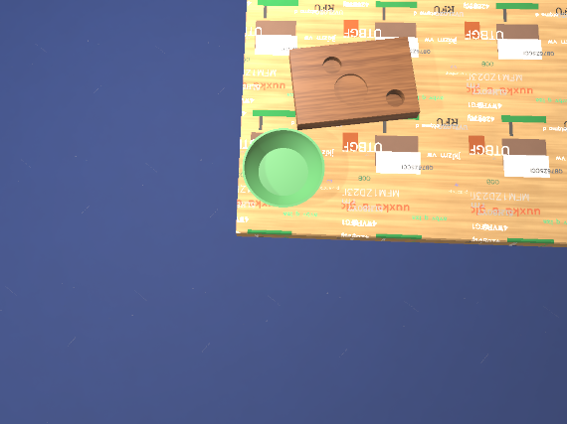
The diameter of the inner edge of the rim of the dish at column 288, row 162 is 109 millimeters.
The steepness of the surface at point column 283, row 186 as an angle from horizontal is 0°.
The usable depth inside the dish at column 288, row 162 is 24 millimeters.
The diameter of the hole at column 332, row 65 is 27 millimeters.
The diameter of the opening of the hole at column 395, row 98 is 26 millimeters.
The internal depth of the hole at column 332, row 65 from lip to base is 12 millimeters.
